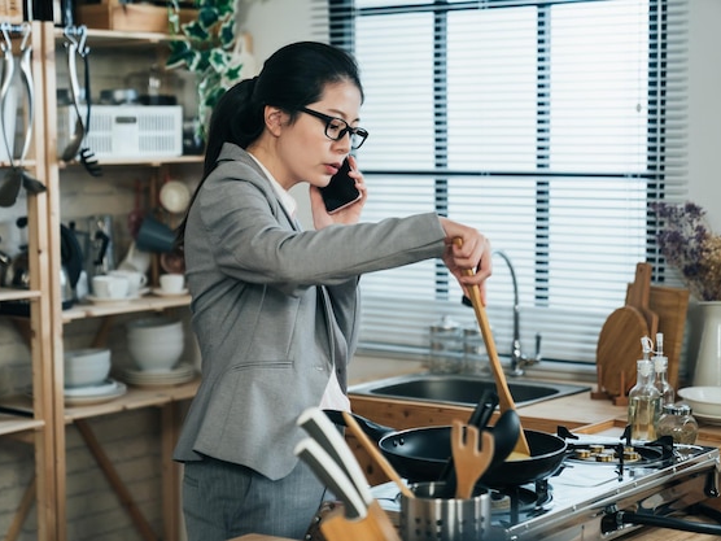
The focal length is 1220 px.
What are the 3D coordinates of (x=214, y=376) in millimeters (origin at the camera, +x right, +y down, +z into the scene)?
(-285, 208, 2380)

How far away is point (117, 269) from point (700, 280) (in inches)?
84.3

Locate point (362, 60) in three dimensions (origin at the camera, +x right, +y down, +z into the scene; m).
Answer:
(0.01, -0.75, 4.35)

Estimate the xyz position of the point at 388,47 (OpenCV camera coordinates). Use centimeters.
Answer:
(10, -78, 428)

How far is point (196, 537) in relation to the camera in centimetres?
241

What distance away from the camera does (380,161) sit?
434 centimetres

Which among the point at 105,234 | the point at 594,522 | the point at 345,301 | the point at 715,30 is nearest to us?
the point at 594,522

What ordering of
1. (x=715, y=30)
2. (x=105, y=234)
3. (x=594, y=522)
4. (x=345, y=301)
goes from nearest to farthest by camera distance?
(x=594, y=522)
(x=345, y=301)
(x=715, y=30)
(x=105, y=234)

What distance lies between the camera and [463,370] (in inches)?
158

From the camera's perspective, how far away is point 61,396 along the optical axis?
3926mm

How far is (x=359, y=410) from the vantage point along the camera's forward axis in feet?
12.0

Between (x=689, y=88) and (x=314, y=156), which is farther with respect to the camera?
(x=689, y=88)

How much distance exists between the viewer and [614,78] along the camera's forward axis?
3.80m

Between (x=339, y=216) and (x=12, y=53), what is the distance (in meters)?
1.61

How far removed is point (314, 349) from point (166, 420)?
7.83ft

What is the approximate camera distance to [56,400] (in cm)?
391

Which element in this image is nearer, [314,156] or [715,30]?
[314,156]

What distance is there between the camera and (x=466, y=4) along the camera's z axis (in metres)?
4.09

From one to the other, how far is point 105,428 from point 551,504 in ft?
9.43

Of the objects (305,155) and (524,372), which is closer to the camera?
(305,155)

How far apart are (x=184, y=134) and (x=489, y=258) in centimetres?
251

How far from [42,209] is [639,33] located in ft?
6.34

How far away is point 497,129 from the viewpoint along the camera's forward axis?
4060 mm
